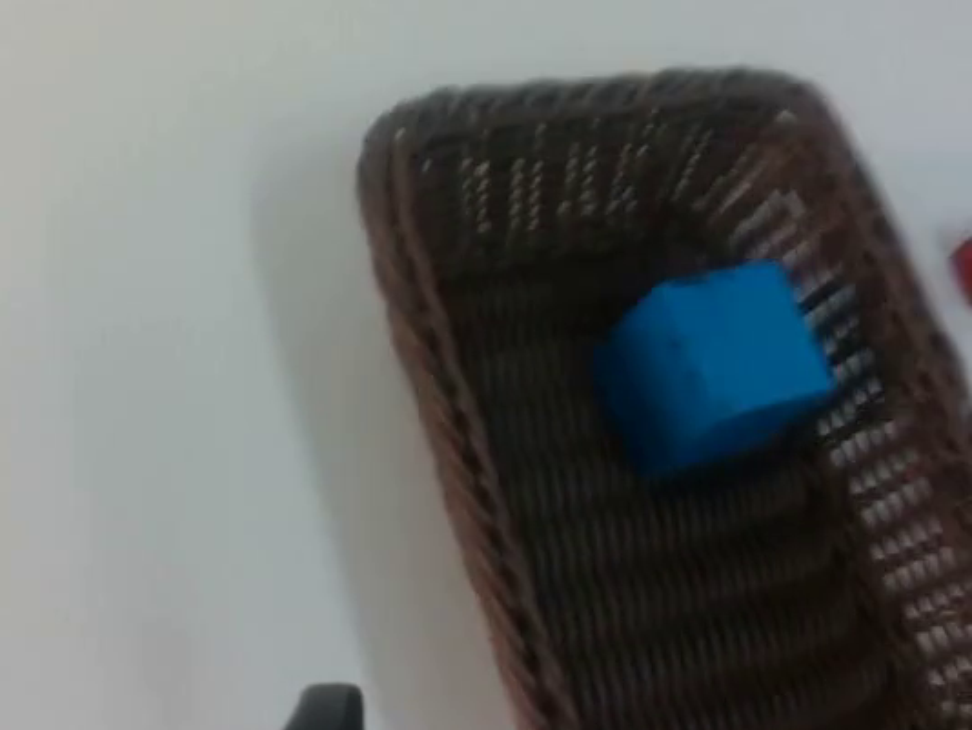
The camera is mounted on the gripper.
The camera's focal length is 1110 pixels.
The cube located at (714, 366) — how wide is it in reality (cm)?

about 7.4 centimeters

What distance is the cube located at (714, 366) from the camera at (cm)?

about 35.4 centimeters

